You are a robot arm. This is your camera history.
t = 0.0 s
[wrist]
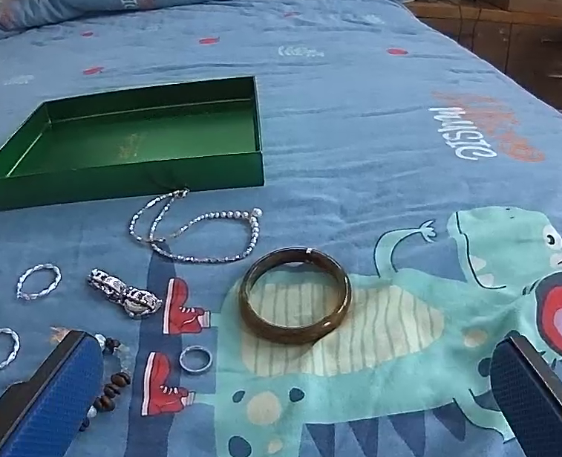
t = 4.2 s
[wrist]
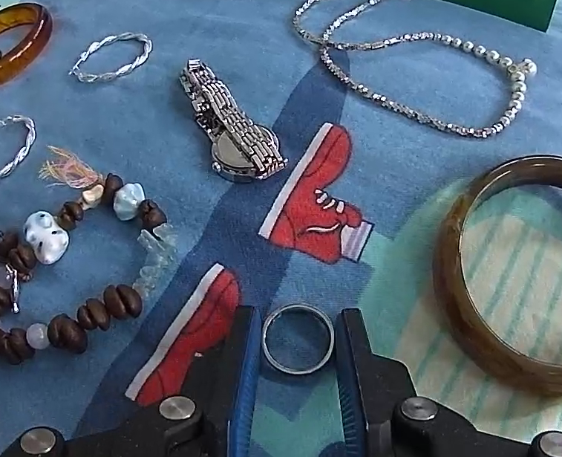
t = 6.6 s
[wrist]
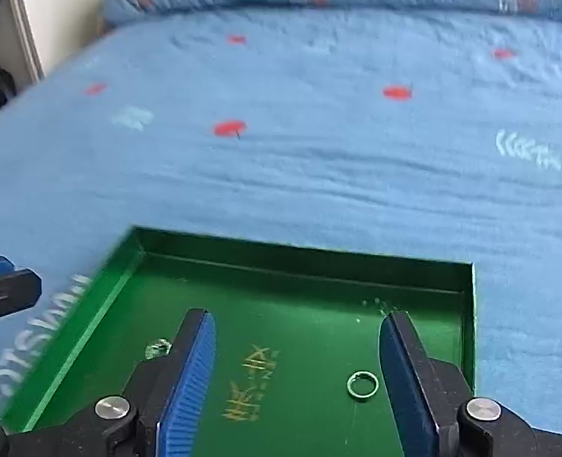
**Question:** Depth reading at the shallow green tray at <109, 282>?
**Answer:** Roughly 38.1cm

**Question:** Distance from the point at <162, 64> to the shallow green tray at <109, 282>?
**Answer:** Roughly 63.2cm

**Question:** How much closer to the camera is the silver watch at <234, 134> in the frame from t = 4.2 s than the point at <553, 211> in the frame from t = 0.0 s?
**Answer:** 20.5cm

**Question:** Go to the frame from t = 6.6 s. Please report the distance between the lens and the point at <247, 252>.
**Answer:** Roughly 38.5cm

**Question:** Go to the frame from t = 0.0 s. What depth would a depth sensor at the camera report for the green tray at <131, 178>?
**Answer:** Roughly 39.9cm

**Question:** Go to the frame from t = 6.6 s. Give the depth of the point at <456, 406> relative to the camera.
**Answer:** Roughly 8.0cm

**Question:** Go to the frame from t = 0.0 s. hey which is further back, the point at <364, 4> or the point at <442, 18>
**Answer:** The point at <442, 18>

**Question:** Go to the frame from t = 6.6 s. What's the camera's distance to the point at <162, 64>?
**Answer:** Roughly 87.5cm

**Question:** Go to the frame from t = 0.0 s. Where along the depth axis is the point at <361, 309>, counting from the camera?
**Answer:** Roughly 29.4cm

